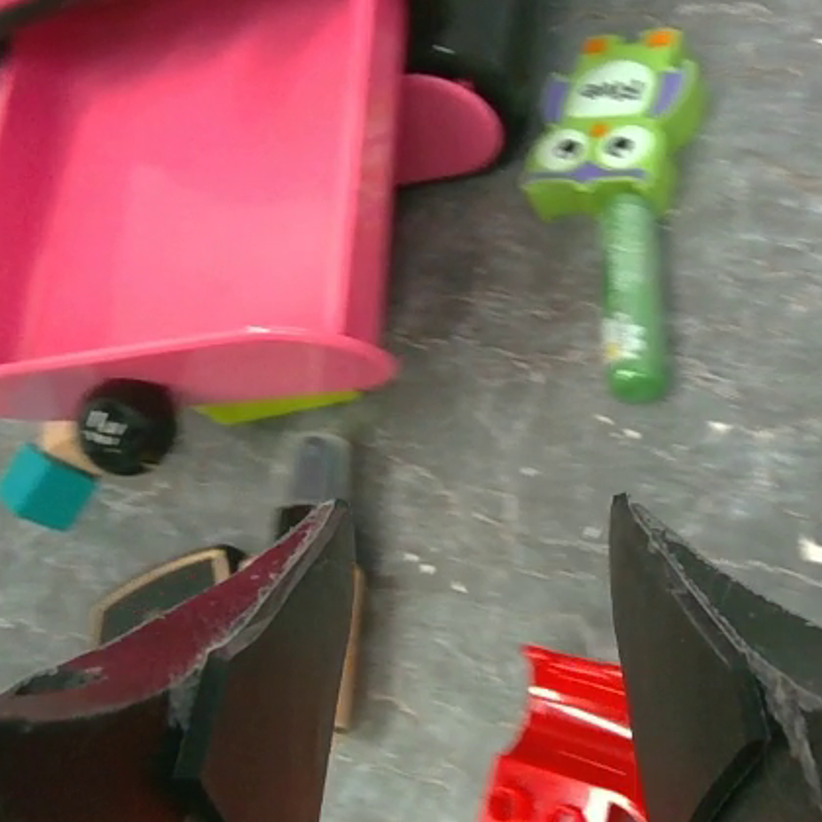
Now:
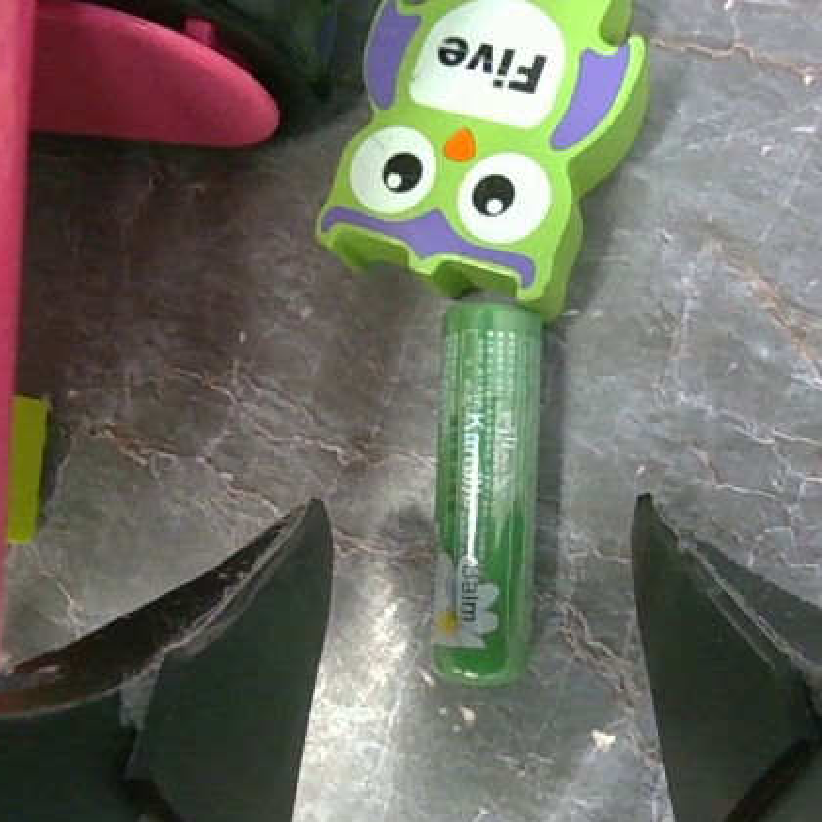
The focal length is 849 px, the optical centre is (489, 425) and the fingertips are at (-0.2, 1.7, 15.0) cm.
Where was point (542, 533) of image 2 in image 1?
[669, 323]
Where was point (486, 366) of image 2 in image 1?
[624, 222]
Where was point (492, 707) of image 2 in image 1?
[647, 424]
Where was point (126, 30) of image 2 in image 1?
[429, 84]
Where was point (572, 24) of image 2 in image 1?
[654, 63]
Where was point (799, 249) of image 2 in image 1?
[803, 149]
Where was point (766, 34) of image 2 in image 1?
[769, 57]
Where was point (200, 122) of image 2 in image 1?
[461, 147]
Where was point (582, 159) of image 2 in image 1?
[668, 123]
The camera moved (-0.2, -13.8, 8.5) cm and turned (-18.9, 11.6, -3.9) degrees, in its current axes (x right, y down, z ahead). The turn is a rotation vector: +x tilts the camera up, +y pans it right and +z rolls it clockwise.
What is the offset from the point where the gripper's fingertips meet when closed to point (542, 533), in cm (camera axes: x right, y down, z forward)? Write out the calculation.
Match in image 1: (669, 323)
Lens distortion: small
With the camera's turn undone = (669, 323) rotated by (18.9, -11.6, 3.9) degrees = (519, 29)
Parallax in y = 29 - 533 = -504 px
Pixels from centre = 29 - 425 = -396 px
Depth = (focal length · move down - pixels from centre · move ahead) / parallax = (849 · (-13.8) - (-396) · 8.5) / (-504) = (-11716.2 - (-3366)) / (-504) = -8350.2 / (-504) = 16.6 cm
Right of the camera = (x - centre x) · depth / focal length = (542 - 489) · 16.6 / 849 = 1.0 cm
Down from the camera = (y - centre y) · depth / focal length = (533 - 425) · 16.6 / 849 = 2.1 cm
From the fingertips = (right, down, depth) - fingertips = (1.0, 2.1, 16.6) - (-0.2, 1.7, 15.0) = (1.2, 0.4, 1.6) cm
Would the fingertips close on that exact spot? maybe
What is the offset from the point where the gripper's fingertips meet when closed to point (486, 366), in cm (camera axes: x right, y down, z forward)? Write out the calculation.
Match in image 1: (624, 222)
Lens distortion: small
With the camera's turn undone = (624, 222) rotated by (18.9, -11.6, 3.9) degrees = (482, -102)
Parallax in y = -102 - 366 = -468 px
Pixels from centre = -102 - 425 = -527 px
Depth = (focal length · move down - pixels from centre · move ahead) / parallax = (849 · (-13.8) - (-527) · 8.5) / (-468) = (-11716.2 - (-4479.5)) / (-468) = -7236.7 / (-468) = 15.5 cm
Right of the camera = (x - centre x) · depth / focal length = (486 - 489) · 15.5 / 849 = -0.1 cm
Down from the camera = (y - centre y) · depth / focal length = (366 - 425) · 15.5 / 849 = -1.1 cm
From the fingertips = (right, down, depth) - fingertips = (-0.1, -1.1, 15.5) - (-0.2, 1.7, 15.0) = (0.1, -2.8, 0.5) cm
Would the fingertips close on that exact spot? no
